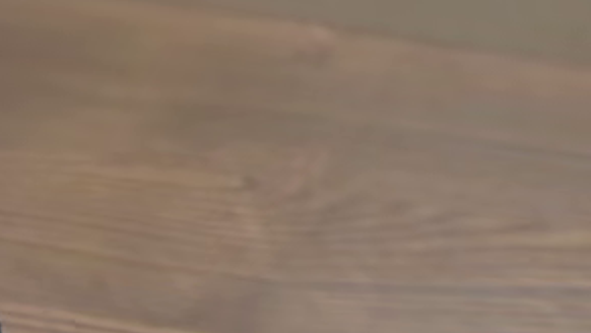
(1) Estimate depth: the surface at x=589, y=258.
Solution: 0.366 m.
(2) Estimate depth: the surface at x=561, y=193.
Solution: 0.415 m.
(3) Estimate depth: the surface at x=305, y=240.
Solution: 0.366 m.
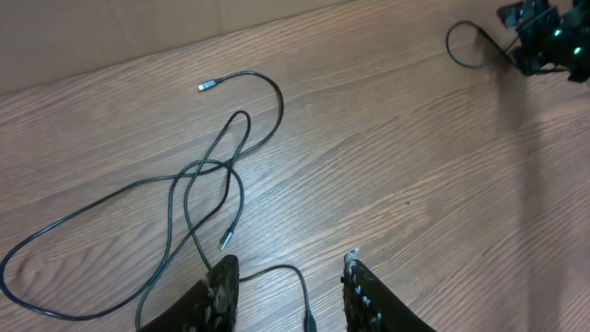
(4) Estimate depth: the surface at x=143, y=129.
Solution: 0.457 m.
(5) Estimate depth: the surface at x=70, y=56.
Solution: 0.422 m.
(6) Estimate depth: the surface at x=184, y=160.
Solution: 0.458 m.
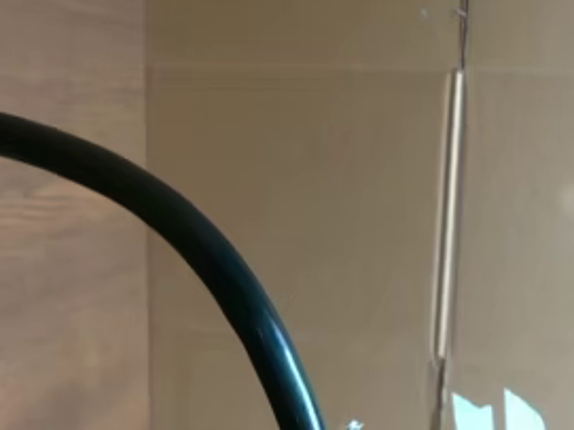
(7) Estimate depth: the surface at x=1, y=303.
Solution: 0.737 m.
(8) Estimate depth: the surface at x=339, y=178.
Solution: 0.920 m.
(9) Estimate depth: the surface at x=212, y=363.
Solution: 1.015 m.
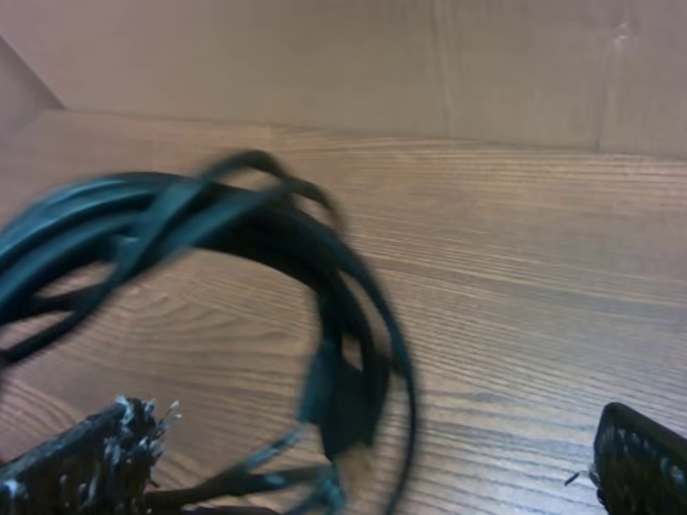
(10) Estimate depth: the surface at x=239, y=136.
Solution: 0.611 m.
(11) Estimate depth: the surface at x=487, y=374.
Solution: 0.334 m.
(12) Estimate depth: the surface at x=514, y=469.
Solution: 0.292 m.
